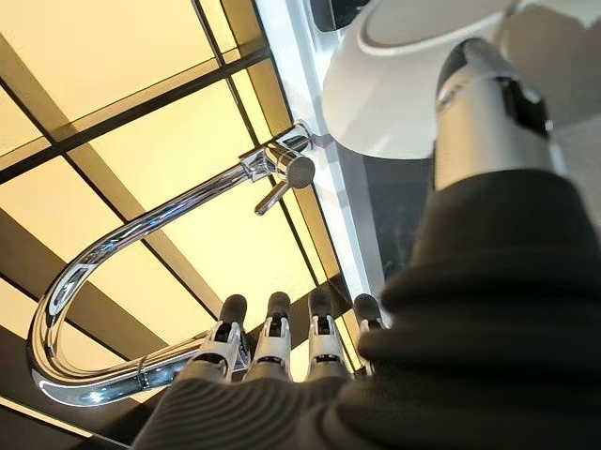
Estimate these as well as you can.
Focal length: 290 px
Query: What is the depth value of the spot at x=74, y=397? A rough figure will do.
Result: Roughly 21 centimeters from the viewpoint.
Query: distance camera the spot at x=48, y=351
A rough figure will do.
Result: The spot at x=48, y=351 sits about 24 centimeters away.
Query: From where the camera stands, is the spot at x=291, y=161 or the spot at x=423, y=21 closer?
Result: The spot at x=423, y=21 is nearer the lens.
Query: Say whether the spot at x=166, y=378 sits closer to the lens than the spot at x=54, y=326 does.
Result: yes
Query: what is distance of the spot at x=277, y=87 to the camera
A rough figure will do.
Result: Approximately 39 centimeters.
